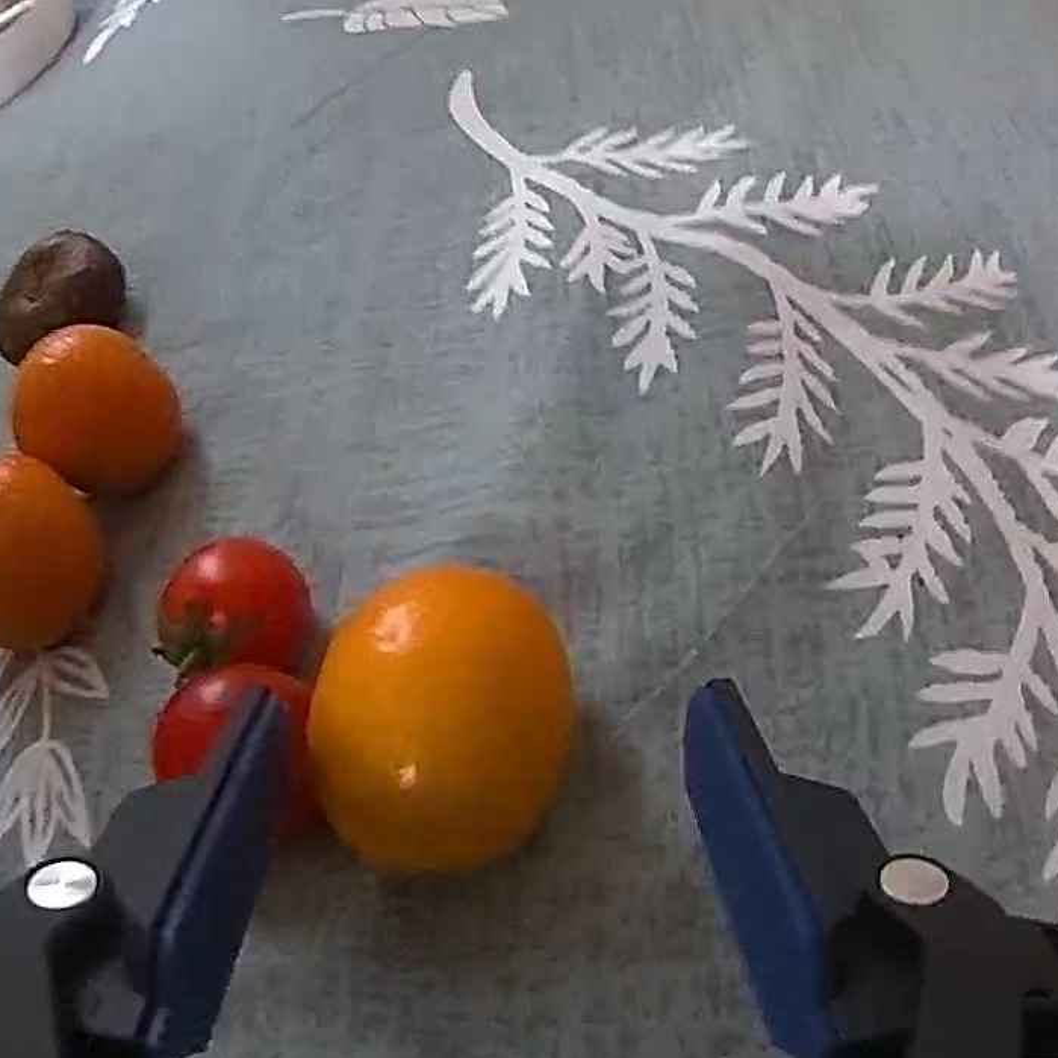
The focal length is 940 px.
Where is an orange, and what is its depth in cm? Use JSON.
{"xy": [441, 698], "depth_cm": 11.6}
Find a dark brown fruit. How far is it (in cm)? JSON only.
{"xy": [71, 282], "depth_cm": 23.2}
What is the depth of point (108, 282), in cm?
23.7
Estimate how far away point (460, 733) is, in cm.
11.5
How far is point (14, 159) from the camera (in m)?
0.344
